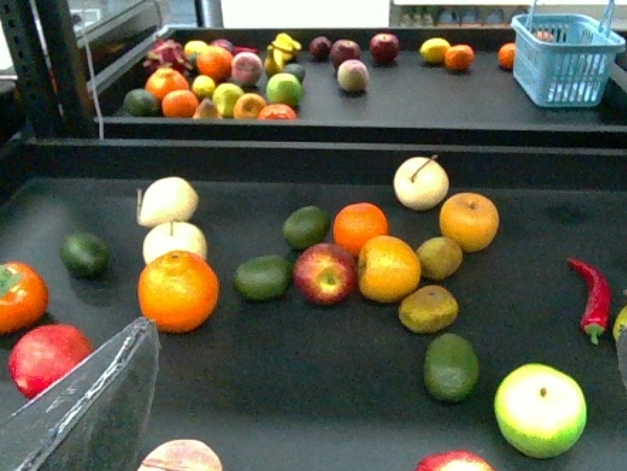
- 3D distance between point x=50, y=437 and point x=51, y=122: 42.5 inches
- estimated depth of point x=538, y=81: 52.4 inches
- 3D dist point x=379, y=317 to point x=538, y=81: 35.7 inches
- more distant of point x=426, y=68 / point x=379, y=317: point x=426, y=68
